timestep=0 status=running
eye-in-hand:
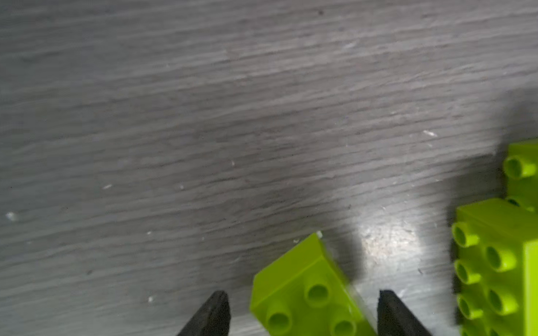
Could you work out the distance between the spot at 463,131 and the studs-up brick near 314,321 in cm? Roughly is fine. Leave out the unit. 9
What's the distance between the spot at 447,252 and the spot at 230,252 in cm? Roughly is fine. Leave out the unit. 10
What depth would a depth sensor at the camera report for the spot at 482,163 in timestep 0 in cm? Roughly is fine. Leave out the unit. 9
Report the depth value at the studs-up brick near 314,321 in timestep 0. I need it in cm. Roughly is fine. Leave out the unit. 8
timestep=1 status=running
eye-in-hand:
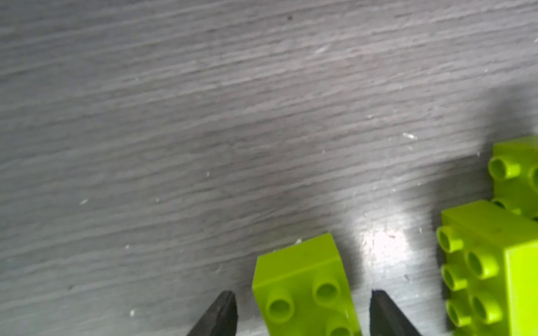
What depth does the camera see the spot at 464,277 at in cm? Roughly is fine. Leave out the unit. 8
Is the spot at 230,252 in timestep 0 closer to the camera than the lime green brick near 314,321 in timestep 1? no
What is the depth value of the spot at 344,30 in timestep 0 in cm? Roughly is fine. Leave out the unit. 9
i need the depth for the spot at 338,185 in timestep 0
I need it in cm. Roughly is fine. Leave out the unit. 10
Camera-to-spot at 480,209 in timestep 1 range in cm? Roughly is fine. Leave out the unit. 8
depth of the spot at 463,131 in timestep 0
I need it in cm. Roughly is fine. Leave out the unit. 9
